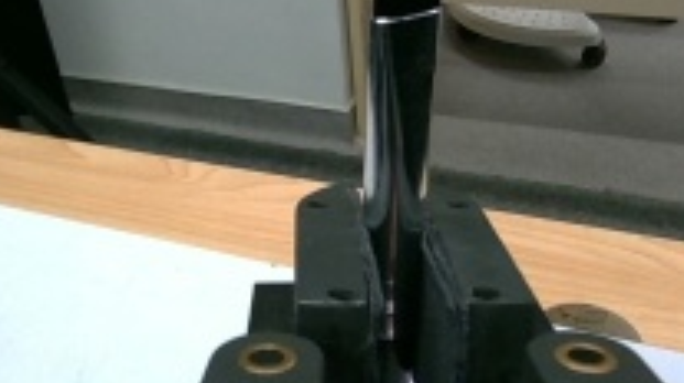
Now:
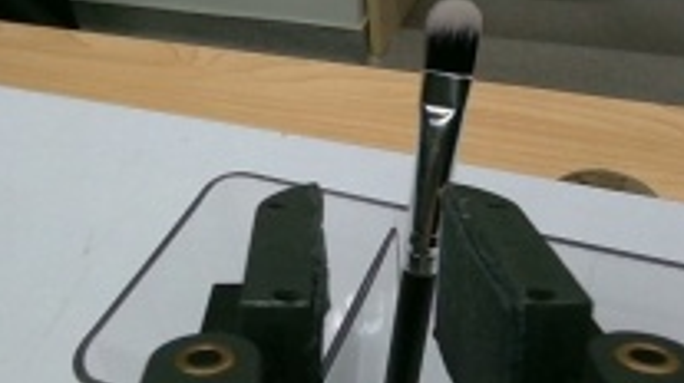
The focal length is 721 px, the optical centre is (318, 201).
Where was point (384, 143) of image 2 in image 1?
hidden
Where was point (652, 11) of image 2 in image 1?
[630, 96]
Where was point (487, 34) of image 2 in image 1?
[471, 116]
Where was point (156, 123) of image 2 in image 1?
[148, 249]
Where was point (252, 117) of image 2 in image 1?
[242, 238]
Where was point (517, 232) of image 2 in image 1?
on the gripper
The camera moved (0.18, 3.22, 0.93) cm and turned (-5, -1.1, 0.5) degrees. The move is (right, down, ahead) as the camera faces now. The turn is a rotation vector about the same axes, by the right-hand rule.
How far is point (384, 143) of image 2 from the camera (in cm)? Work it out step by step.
Match in image 1: hidden, so can't triangulate
Depth by eye ≈ 36.4 cm
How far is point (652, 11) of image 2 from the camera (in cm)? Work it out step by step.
Match in image 1: (630, 96)
Lens distortion: small
Without the rotation = (630, 96) rotated by (5, 1.1, -0.5) degrees = (651, 27)
Disparity in y = 27 - 11 = 16 px
Pixels from centre = 27 - 201 = -174 px
Depth = (focal length * move down - pixels from centre * move ahead) / disparity = (721 * 3.22 - (-174) * 0.93) / 16 = (2321.62 - (-161.82)) / 16 = 2483.44 / 16 = 155.2 cm
